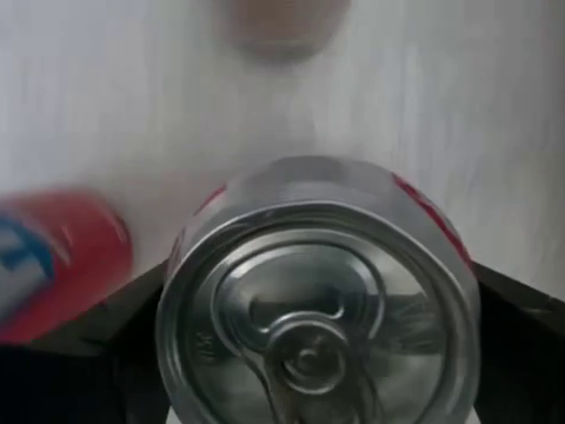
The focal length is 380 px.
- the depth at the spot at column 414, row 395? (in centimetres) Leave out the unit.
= 7.3
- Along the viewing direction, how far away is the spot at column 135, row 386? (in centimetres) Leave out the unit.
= 6.6
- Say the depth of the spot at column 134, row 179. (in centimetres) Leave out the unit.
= 18.0
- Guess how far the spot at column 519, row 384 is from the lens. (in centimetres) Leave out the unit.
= 7.3
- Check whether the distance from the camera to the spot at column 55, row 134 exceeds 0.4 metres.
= No.
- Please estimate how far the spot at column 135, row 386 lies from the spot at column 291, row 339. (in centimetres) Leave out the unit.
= 2.8
